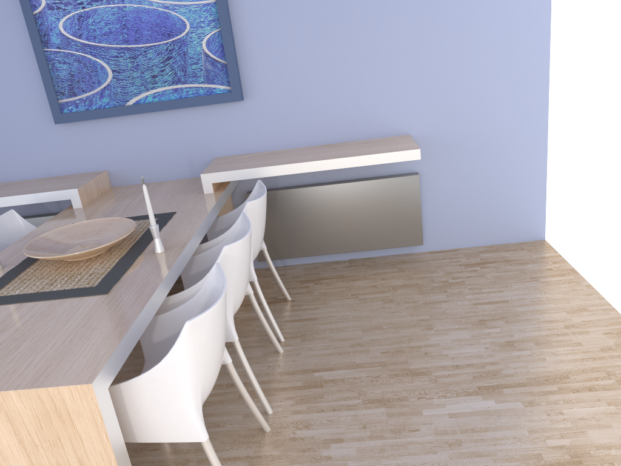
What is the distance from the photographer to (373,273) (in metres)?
3.57

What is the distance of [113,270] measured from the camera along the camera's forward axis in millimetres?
2237

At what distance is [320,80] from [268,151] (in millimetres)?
574

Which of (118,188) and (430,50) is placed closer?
(430,50)

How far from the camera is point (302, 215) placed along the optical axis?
3.66 m

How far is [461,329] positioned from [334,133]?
150cm

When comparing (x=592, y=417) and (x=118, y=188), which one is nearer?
(x=592, y=417)

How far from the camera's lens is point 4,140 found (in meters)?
3.64

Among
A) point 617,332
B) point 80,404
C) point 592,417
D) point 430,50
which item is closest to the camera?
point 80,404

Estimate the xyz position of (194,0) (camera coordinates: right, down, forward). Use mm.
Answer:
(-696, -1391, 3224)

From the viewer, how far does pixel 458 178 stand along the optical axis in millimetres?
3608

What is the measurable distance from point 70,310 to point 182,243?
63 cm

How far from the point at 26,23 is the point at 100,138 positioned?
79cm

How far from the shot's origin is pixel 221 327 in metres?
1.78

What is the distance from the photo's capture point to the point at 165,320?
2079 mm

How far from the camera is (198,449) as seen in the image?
221cm

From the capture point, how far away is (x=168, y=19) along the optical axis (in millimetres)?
3266

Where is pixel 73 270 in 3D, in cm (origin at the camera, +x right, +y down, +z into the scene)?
(-101, 16, 229)

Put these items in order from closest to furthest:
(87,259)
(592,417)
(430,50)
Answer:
(592,417) → (87,259) → (430,50)

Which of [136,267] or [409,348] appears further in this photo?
[409,348]

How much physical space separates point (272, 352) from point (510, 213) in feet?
6.36

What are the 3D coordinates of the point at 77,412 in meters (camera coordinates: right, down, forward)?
(-0.65, 0.50, 1.51)

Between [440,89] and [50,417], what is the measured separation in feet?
9.32
